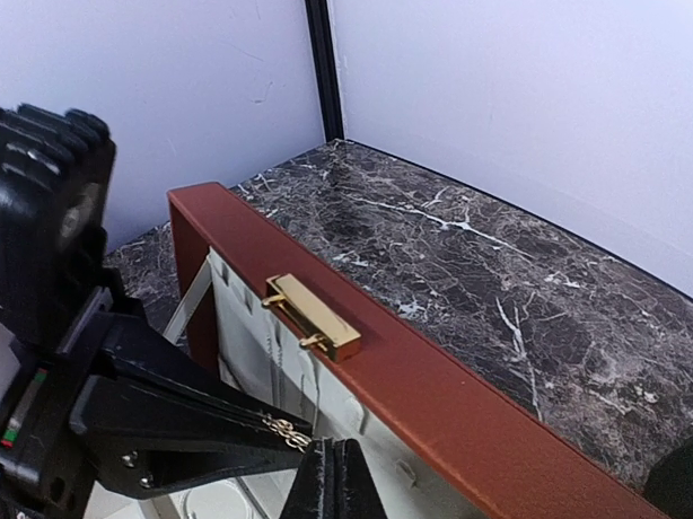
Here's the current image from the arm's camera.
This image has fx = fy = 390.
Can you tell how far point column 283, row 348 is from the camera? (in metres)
0.155 metres
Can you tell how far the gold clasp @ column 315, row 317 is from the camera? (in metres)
0.098 metres
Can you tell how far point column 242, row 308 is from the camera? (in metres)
0.178 metres
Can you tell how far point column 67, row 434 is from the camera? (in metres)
0.084 metres
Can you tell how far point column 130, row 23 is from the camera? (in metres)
0.436 metres
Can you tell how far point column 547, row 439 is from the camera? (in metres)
0.072 metres
